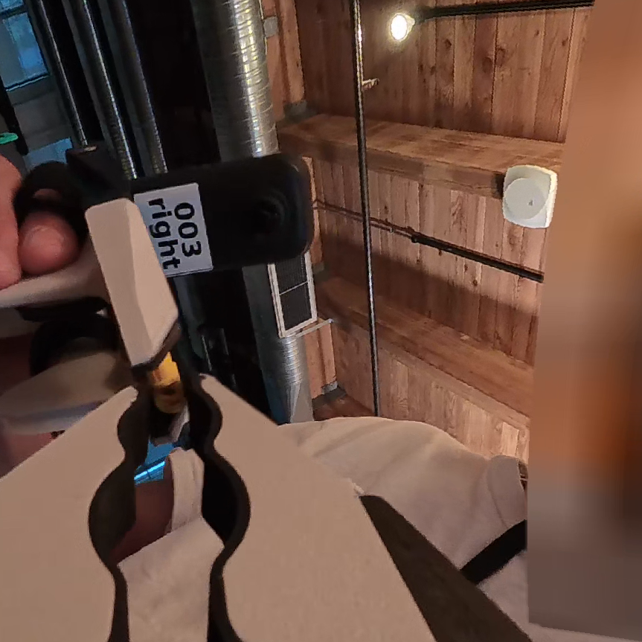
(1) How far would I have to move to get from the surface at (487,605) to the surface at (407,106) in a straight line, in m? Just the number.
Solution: 4.125
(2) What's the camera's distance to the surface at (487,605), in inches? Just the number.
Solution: 3.1
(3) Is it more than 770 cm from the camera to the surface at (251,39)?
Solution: nope
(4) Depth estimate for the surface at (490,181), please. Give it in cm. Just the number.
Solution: 319.0
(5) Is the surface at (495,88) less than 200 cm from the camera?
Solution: nope
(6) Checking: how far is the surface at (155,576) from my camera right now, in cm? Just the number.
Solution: 33.6
